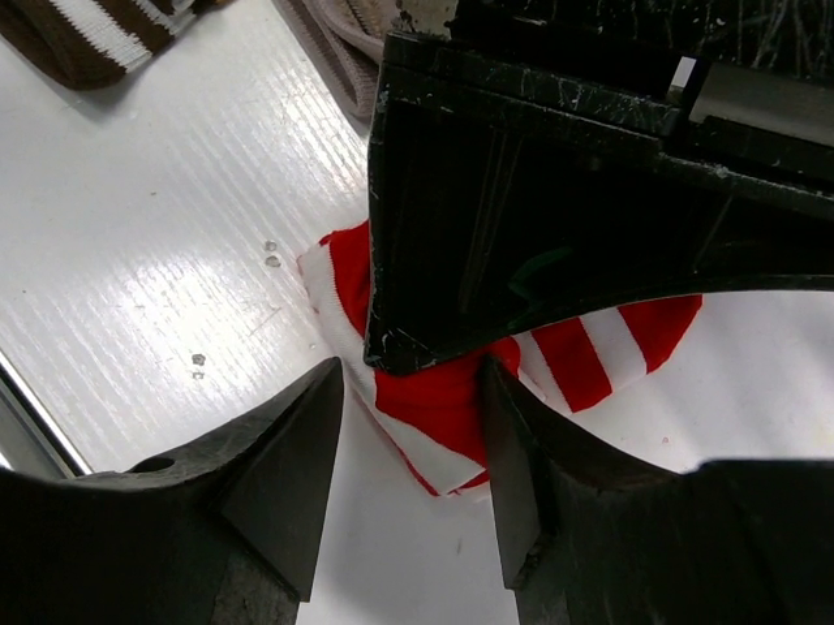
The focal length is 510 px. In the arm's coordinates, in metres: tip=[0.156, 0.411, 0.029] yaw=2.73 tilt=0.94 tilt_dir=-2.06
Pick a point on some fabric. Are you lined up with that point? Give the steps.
Fabric: at (575, 361)
Spot straight below the gripper: (409, 373)
Offset right in the picture ≈ 0.053 m
Offset up in the picture ≈ 0.003 m
Picture right, in the arm's axes = (cos(yaw), sin(yaw)) = (cos(2.73), sin(2.73)) = (-0.916, 0.400)
Picture up, in the arm's axes = (-sin(yaw), cos(yaw)) = (-0.400, -0.916)
Move = offset right · picture right + offset up · picture up = 0.053 · (-0.916, 0.400) + 0.003 · (-0.400, -0.916) = (-0.050, 0.018) m
New position = tip + move = (0.156, 0.411) + (-0.050, 0.018) = (0.106, 0.429) m
Length of the move = √((-0.050)² + 0.018²) = 0.053 m
Lined up (within 0.02 m)? 0.053 ≥ 0.02, so no
